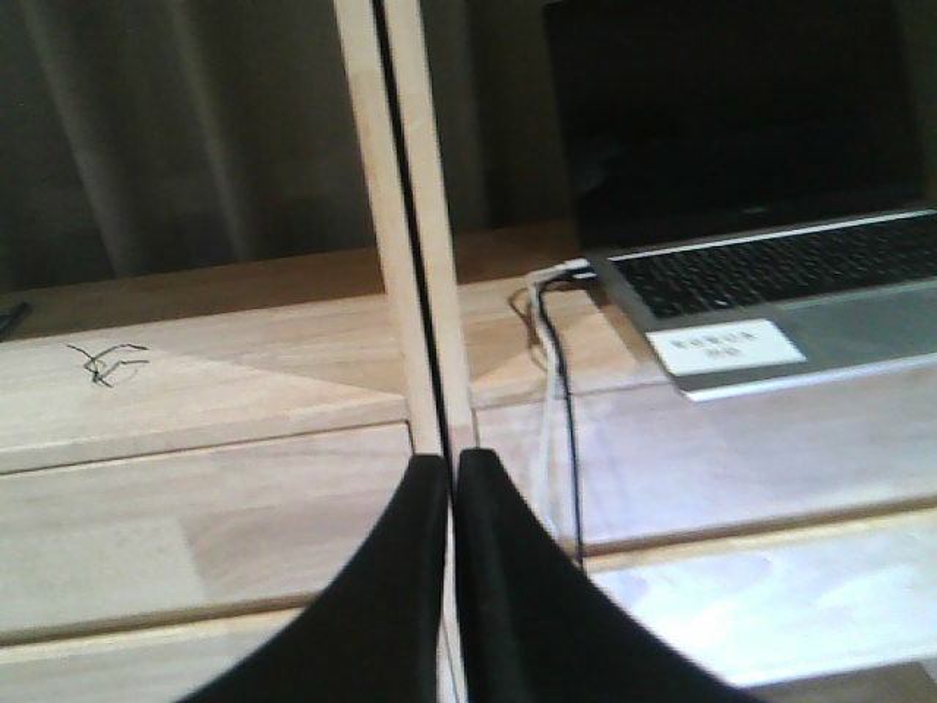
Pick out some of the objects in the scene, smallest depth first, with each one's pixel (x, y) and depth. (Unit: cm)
1. black plastic object: [533, 629], 6.5 cm
2. black plastic object: [371, 636], 6.5 cm
3. black cable: [562, 371], 47.4 cm
4. white cable: [539, 467], 50.6 cm
5. silver laptop: [747, 179], 62.9 cm

